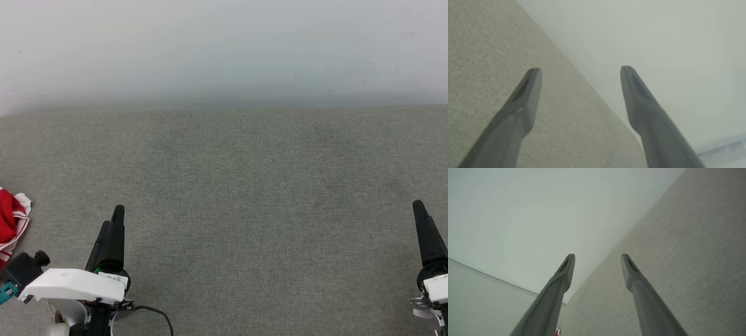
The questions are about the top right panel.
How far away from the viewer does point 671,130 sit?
0.07 m

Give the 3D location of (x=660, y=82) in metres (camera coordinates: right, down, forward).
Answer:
(0.256, -0.010, 0.830)

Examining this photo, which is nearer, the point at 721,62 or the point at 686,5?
the point at 686,5

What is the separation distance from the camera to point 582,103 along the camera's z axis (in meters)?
0.43

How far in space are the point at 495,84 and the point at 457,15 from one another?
96 millimetres

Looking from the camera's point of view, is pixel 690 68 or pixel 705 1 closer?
pixel 705 1

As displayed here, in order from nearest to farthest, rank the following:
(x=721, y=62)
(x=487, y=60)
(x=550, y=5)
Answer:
(x=487, y=60) < (x=550, y=5) < (x=721, y=62)

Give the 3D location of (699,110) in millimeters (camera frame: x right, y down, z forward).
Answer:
(482, 121, 974)

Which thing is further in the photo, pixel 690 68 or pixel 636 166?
pixel 690 68

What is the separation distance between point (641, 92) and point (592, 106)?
1.295 feet

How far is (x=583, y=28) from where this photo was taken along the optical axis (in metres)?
0.63

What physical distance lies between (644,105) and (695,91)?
2.964ft

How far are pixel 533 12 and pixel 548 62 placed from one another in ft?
0.93

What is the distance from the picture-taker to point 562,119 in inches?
13.28

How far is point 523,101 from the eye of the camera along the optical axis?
0.268 feet

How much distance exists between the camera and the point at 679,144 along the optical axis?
0.219 feet

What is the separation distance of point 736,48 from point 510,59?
81.0 centimetres

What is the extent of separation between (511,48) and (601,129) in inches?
10.64

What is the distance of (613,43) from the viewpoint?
685 mm

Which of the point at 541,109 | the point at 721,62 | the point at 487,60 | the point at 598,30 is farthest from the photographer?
the point at 721,62

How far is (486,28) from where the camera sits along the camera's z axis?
263 mm

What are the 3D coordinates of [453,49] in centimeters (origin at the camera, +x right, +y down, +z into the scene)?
(-15.5, -3.6, 20.4)

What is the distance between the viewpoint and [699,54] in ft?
2.48
